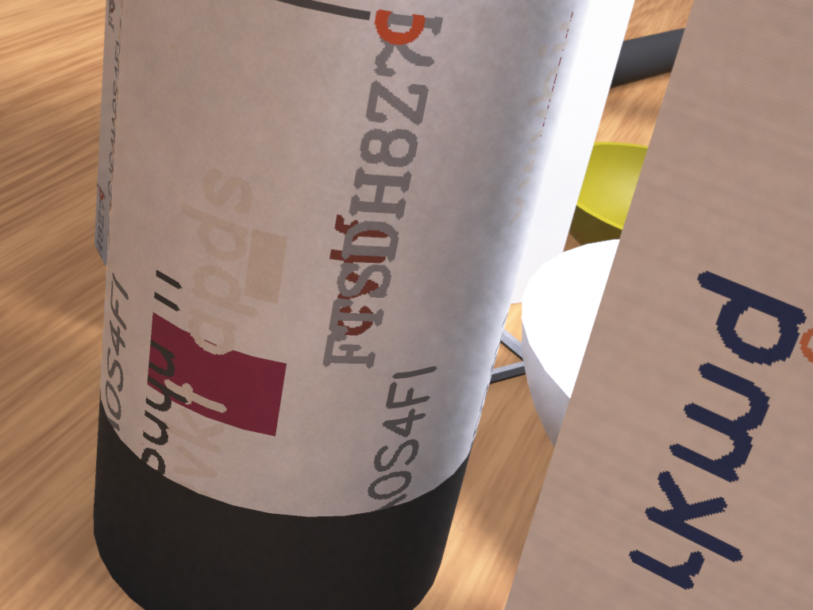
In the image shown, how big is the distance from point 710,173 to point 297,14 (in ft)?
0.225

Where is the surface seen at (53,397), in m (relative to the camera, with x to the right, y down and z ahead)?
(-0.098, 0.026, 0.309)

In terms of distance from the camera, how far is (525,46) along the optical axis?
18.9cm

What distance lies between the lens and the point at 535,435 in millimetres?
336

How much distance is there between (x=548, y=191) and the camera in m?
0.382

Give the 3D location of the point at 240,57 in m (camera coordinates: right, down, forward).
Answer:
(-0.027, -0.040, 0.182)

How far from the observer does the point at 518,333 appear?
0.386 meters

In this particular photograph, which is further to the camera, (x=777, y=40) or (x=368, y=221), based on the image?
(x=368, y=221)

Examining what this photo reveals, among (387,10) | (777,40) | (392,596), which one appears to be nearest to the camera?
(777,40)

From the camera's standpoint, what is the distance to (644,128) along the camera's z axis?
0.599m

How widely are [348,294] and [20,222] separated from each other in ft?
0.746

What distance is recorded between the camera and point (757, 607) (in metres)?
0.175

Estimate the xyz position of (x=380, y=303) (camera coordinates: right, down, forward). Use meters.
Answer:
(-0.005, 0.000, 0.203)

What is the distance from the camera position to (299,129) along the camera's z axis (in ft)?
0.607

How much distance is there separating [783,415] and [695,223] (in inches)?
1.21

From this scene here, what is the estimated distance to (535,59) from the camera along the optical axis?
0.193m

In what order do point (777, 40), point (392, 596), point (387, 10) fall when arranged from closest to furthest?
point (777, 40) → point (387, 10) → point (392, 596)

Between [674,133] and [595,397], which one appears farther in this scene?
[595,397]

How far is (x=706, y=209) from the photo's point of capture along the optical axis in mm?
156

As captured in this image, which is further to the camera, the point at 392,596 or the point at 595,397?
the point at 392,596

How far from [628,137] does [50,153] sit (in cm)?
29.4

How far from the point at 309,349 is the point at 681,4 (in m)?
0.746
